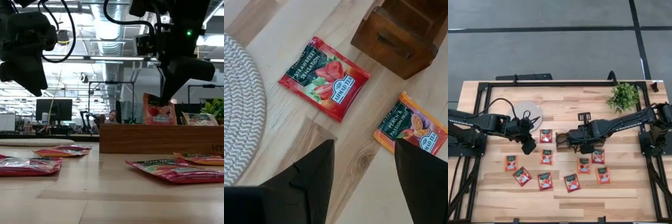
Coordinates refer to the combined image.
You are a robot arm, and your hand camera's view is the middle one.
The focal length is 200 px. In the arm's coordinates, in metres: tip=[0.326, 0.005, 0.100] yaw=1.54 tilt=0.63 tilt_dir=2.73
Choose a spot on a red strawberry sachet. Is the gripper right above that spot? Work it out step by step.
Red strawberry sachet: pixel (325, 78)
Going straight down, the gripper lands at: (331, 154)
Gap right in the image ≈ -0.011 m
Gap up in the image ≈ 0.079 m
Image right, in the arm's axes = (cos(yaw), sin(yaw)) = (cos(1.54), sin(1.54)) = (0.031, 1.000)
Image up, in the arm's axes = (-sin(yaw), cos(yaw)) = (-1.000, 0.031)
Move = gap right * image right + gap up * image up = -0.011 * (0.031, 1.000) + 0.079 * (-1.000, 0.031) = (-0.079, -0.009) m
Target = tip + move = (0.326, 0.005) + (-0.079, -0.009) = (0.247, -0.004) m
Length of the move = sqrt((-0.079)^2 + (-0.009)^2) = 0.080 m
Lined up (within 0.02 m)? 0.080 >= 0.02, so no
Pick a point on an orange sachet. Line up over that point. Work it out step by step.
Orange sachet: pixel (412, 127)
Going straight down, the gripper lands at: (331, 154)
Gap right in the image ≈ 0.089 m
Gap up in the image ≈ 0.031 m
Image right, in the arm's axes = (cos(yaw), sin(yaw)) = (cos(1.54), sin(1.54)) = (0.031, 1.000)
Image up, in the arm's axes = (-sin(yaw), cos(yaw)) = (-1.000, 0.031)
Move = gap right * image right + gap up * image up = 0.089 * (0.031, 1.000) + 0.031 * (-1.000, 0.031) = (-0.028, 0.090) m
Target = tip + move = (0.326, 0.005) + (-0.028, 0.090) = (0.298, 0.095) m
Length of the move = sqrt((-0.028)^2 + 0.090^2) = 0.094 m
Lined up before the move (within 0.02 m)? 0.094 >= 0.02, so no
